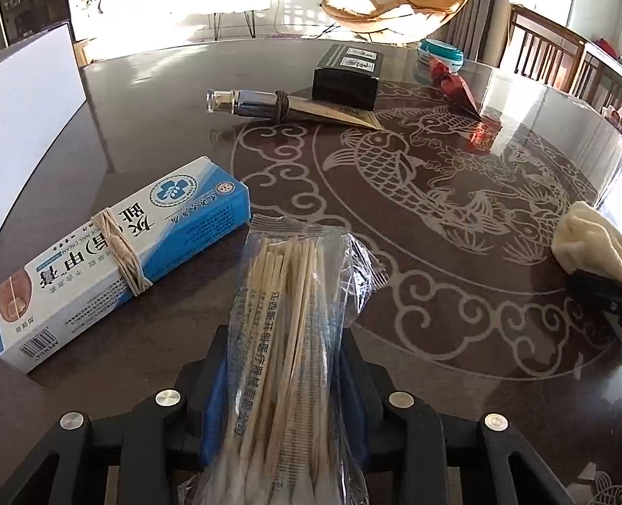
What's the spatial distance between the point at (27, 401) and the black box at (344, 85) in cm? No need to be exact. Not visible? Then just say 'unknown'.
31

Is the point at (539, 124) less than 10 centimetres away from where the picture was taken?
No

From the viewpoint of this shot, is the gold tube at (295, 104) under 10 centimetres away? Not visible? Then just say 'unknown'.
No

